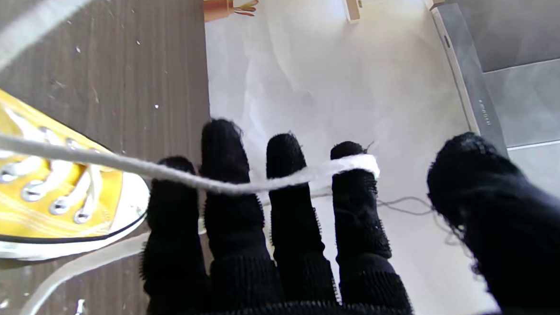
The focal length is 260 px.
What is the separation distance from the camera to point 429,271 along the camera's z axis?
0.48 m

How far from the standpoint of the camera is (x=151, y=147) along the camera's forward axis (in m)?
0.33

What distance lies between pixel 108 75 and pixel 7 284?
0.21 m

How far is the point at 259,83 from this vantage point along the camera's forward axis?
57.8 centimetres

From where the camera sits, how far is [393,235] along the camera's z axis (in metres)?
0.50

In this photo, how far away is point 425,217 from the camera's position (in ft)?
1.65

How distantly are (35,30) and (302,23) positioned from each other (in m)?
0.51

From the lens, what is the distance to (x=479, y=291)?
0.47 m

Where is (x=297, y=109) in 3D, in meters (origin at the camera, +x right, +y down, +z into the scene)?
(0.038, -0.102, 0.560)

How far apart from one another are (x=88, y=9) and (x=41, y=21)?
7.4 cm

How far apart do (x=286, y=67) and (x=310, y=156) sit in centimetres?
20.6

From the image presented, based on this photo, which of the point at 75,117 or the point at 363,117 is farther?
the point at 363,117

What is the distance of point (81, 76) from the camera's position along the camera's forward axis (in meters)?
0.25

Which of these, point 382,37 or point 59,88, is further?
point 382,37

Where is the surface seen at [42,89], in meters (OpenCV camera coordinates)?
(-0.182, -0.052, 0.202)

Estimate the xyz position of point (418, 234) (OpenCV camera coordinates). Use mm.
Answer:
(270, 150, 497)

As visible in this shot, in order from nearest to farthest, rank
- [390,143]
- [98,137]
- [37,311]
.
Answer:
[37,311] < [98,137] < [390,143]

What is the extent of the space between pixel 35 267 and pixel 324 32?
616 mm

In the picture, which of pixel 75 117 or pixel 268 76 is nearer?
pixel 75 117

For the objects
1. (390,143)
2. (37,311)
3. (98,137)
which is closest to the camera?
(37,311)

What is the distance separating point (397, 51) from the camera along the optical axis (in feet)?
1.92

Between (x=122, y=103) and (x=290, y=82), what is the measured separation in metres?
0.35

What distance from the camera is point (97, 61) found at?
0.891 ft
